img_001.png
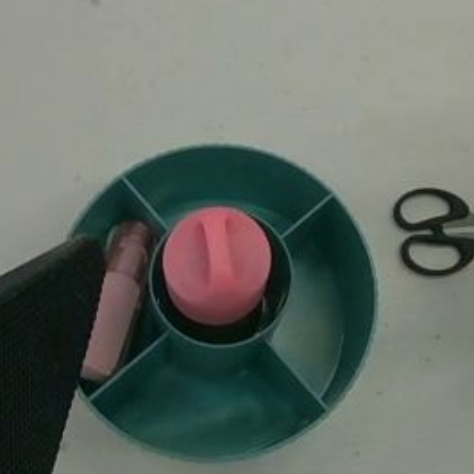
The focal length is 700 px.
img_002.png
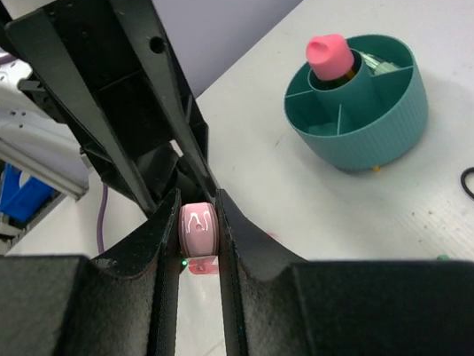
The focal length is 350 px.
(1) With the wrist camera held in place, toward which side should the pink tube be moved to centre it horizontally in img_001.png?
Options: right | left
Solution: right
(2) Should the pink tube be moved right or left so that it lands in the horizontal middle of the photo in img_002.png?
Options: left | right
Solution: left
